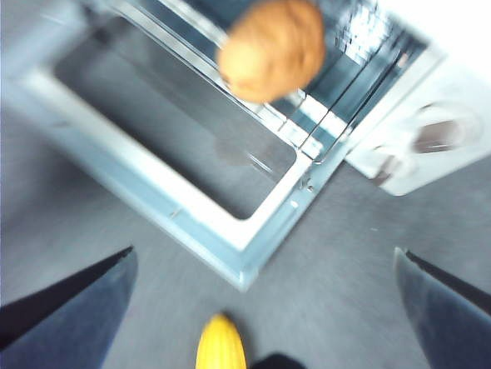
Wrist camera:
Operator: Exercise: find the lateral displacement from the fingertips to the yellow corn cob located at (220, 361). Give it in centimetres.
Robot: Left by 4.1cm.
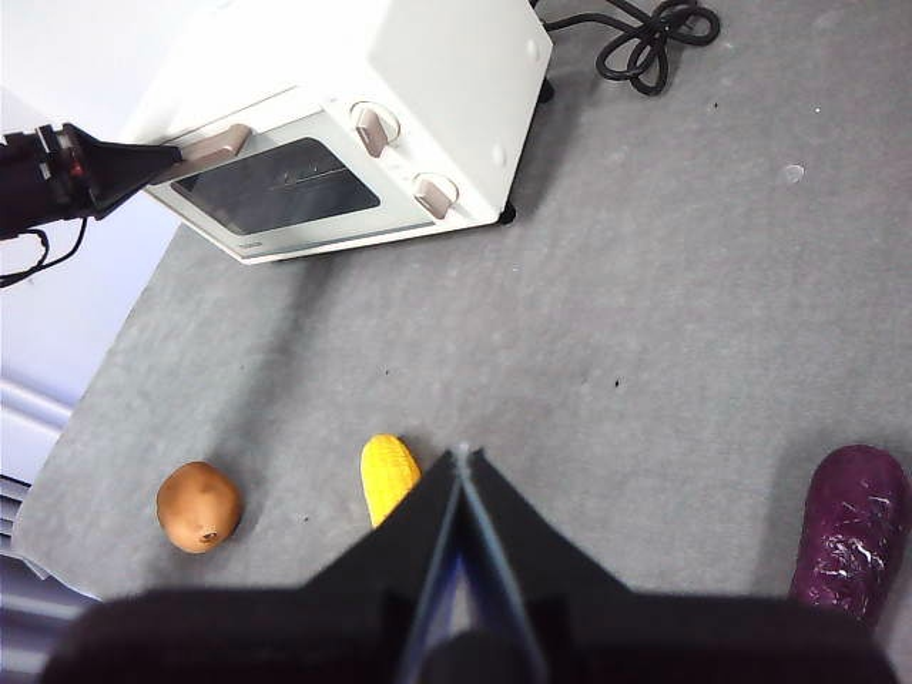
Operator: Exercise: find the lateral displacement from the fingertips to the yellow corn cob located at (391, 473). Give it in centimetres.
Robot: Left by 5.3cm.
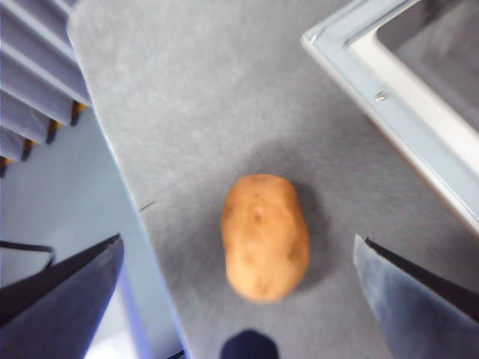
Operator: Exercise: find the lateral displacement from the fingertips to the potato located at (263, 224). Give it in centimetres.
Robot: Right by 1.2cm.
